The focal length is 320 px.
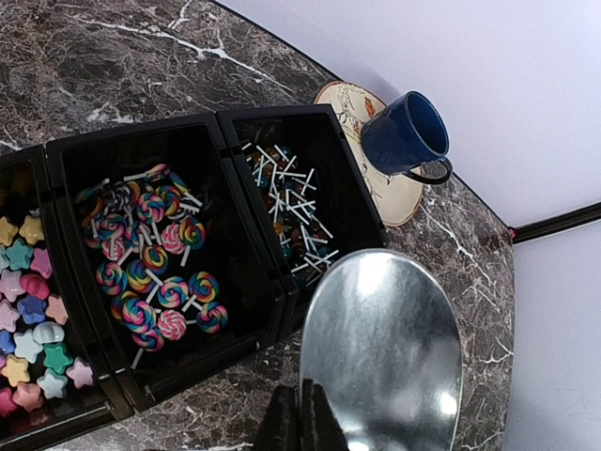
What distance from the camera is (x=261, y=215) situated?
21.7 cm

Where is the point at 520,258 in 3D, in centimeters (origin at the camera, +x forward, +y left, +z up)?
(70.0, -60.0, -8.5)

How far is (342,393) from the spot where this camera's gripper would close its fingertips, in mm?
29

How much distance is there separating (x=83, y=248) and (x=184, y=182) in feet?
0.381

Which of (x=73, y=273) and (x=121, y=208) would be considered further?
(x=121, y=208)

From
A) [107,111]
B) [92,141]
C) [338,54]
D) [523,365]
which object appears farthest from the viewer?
[523,365]

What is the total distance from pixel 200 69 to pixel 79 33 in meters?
0.146

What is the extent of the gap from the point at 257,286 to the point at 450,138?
18.68 inches

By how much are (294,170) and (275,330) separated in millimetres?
166

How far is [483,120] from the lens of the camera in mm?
461

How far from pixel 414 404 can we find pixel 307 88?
38.0 centimetres

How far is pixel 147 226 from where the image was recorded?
0.237 metres

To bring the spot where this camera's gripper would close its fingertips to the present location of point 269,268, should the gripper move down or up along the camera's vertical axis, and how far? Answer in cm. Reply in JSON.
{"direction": "up", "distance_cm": 2.7}

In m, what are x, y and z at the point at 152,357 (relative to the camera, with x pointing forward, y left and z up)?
(0.216, 0.107, -0.100)

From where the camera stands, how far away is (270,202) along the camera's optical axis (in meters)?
0.298

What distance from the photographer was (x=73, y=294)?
0.143 m

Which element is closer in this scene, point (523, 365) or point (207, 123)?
point (207, 123)

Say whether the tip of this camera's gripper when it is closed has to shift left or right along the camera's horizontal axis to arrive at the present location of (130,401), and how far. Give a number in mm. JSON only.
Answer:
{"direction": "left", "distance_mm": 102}

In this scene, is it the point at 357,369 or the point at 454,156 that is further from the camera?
the point at 454,156

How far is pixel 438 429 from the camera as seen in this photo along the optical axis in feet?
0.395

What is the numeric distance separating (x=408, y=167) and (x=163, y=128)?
29.7 cm

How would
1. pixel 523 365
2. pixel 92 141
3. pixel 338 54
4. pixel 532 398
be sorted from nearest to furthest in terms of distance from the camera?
pixel 92 141 → pixel 338 54 → pixel 532 398 → pixel 523 365

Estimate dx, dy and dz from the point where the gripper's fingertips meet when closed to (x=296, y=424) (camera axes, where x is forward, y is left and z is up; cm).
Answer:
(-1.8, 0.1, 0.2)

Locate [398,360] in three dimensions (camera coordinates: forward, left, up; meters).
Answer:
(0.123, -0.045, -0.056)

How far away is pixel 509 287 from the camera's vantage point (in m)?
0.599

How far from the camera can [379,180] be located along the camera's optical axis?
1.336ft

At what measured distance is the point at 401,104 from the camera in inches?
13.43
